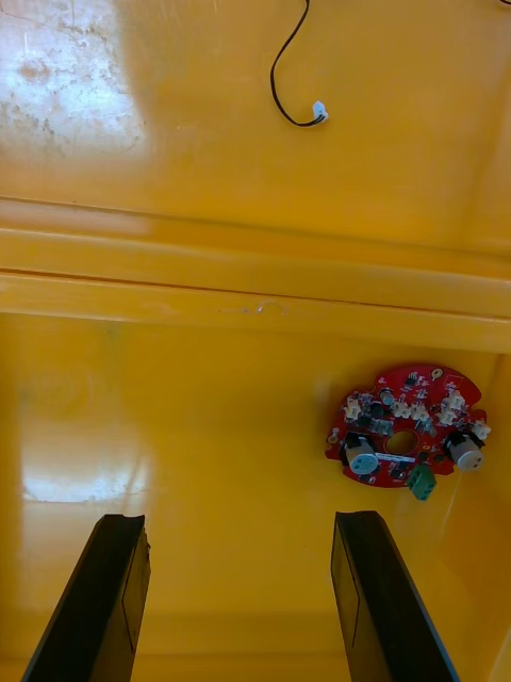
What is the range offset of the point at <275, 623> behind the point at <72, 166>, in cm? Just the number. 10.7
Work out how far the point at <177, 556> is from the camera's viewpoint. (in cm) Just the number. 27.5
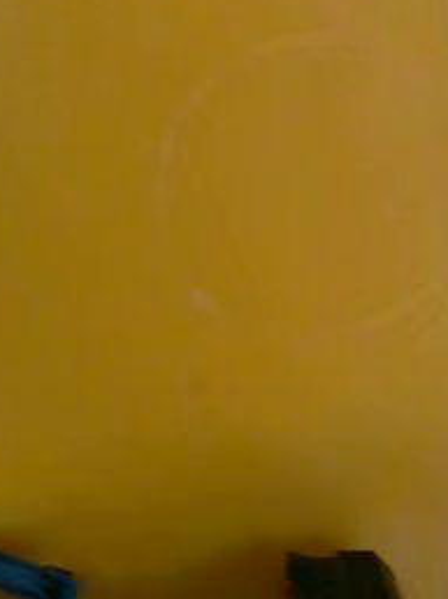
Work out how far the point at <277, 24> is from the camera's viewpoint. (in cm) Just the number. 8.8
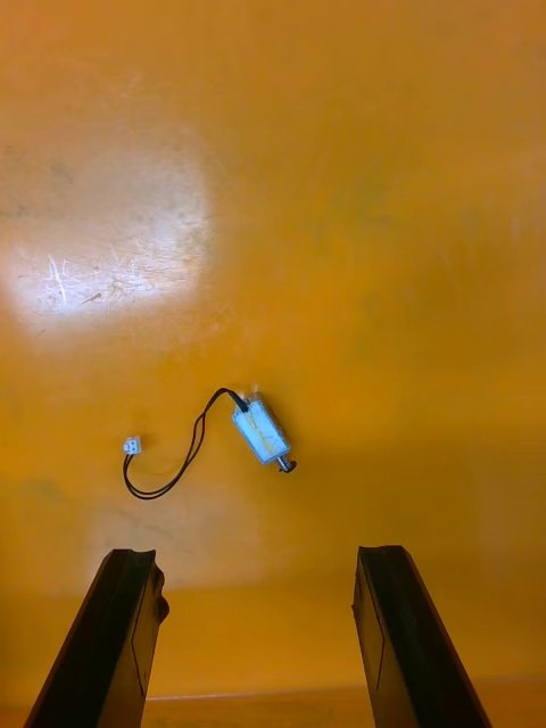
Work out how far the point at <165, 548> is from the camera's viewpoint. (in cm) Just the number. 16.9
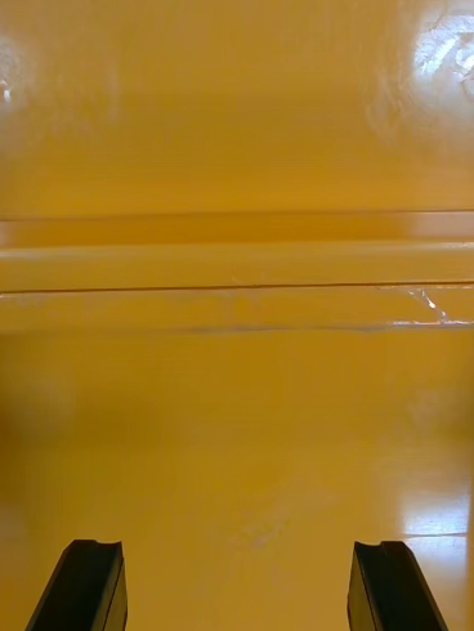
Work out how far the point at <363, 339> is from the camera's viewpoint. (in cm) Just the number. 24.8
